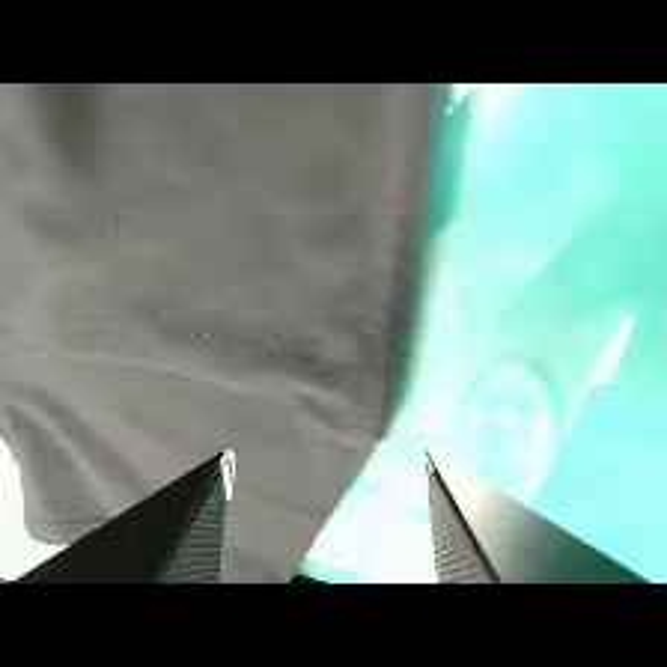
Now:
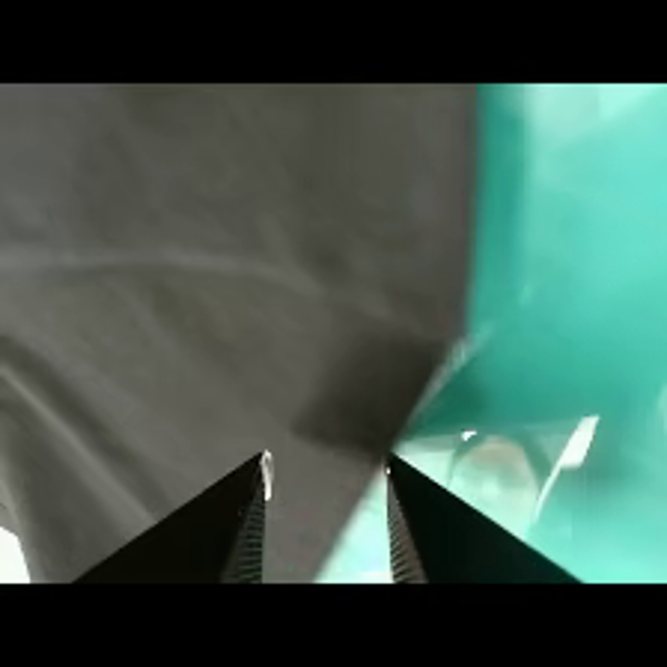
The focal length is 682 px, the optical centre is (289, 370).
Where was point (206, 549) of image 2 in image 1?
on the gripper
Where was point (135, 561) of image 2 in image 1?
on the gripper
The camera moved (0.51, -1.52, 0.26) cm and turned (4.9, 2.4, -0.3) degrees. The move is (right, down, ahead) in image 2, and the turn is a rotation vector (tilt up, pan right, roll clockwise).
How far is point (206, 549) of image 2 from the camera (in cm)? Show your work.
In image 1: it moves with the camera, so can't triangulate
Depth ≈ 11.3 cm
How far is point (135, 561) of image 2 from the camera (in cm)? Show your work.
In image 1: it moves with the camera, so can't triangulate
Depth ≈ 10.8 cm
